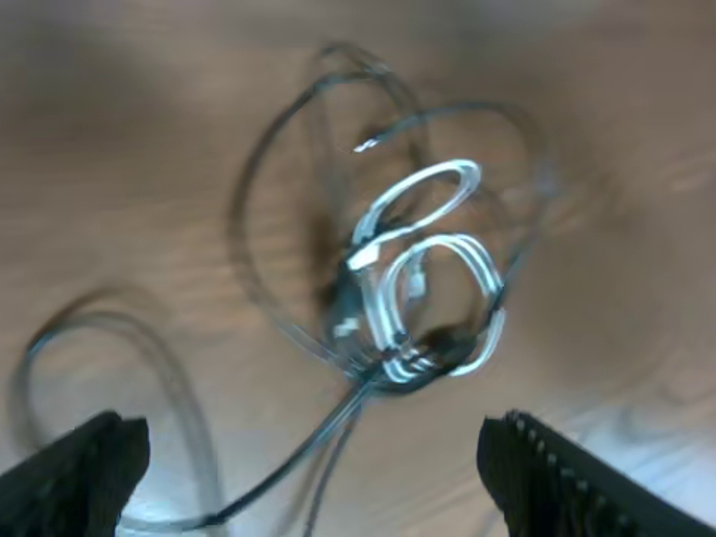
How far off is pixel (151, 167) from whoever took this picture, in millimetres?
290

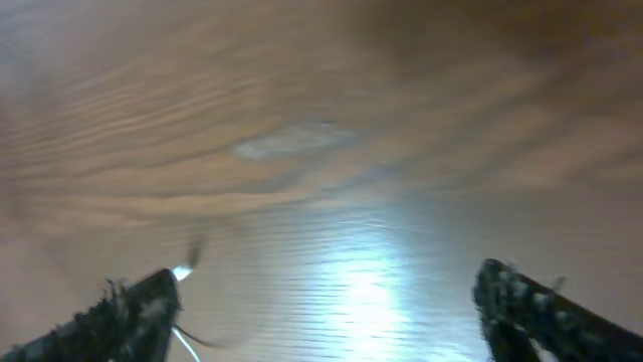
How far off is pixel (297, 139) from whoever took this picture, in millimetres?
208

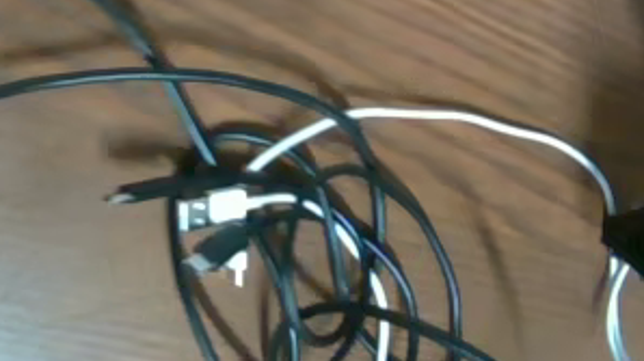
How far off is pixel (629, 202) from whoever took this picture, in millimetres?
397

